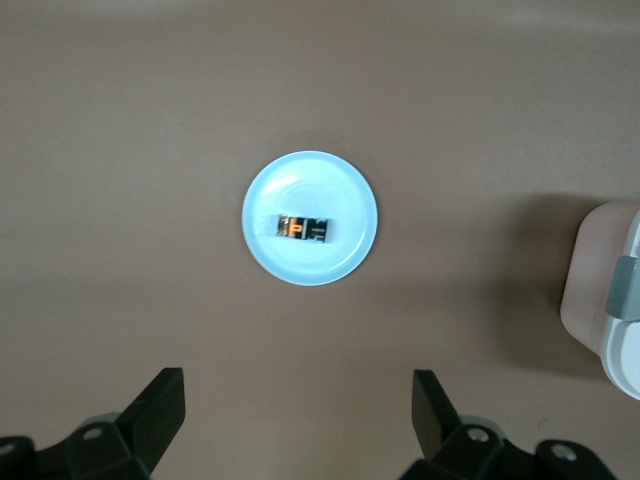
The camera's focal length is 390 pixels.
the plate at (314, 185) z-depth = 53.6 cm.
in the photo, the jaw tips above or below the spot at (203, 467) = Above.
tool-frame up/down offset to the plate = 11.0 cm up.
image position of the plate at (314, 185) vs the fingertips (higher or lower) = Higher.
